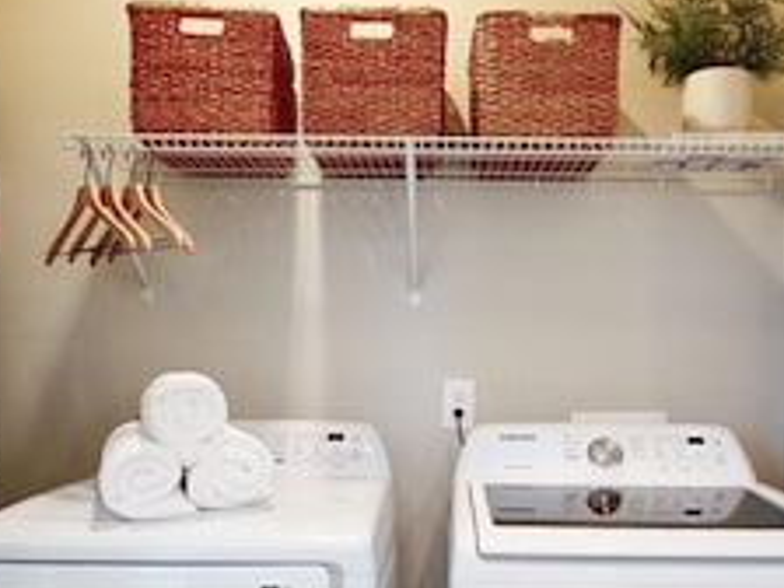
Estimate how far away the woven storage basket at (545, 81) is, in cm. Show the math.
Edges: (468, 74), (620, 74)
Actual span ~ 30.4 cm
Span in pixels = 620 - 468 = 152 px
Focal length ~ 920 px
Depth = focal length * actual span / span in pixels = 920 * 30.4 / 152 = 184.0 cm
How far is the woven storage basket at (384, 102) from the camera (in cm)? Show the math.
Edges: (374, 7), (374, 177)
Actual span ~ 34.3 cm
Span in pixels = 177 - 7 = 170 px
Depth = focal length * actual span / span in pixels = 920 * 34.3 / 170 = 185.6 cm
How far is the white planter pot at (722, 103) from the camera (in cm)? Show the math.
Edges: (679, 99), (756, 99)
Actual span ~ 15.8 cm
Span in pixels = 756 - 679 = 77 px
Depth = focal length * actual span / span in pixels = 920 * 15.8 / 77 = 188.8 cm
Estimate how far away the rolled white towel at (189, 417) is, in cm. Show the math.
Edges: (185, 370), (185, 463)
Actual span ~ 16.0 cm
Span in pixels = 463 - 370 = 93 px
Depth = focal length * actual span / span in pixels = 920 * 16.0 / 93 = 158.3 cm
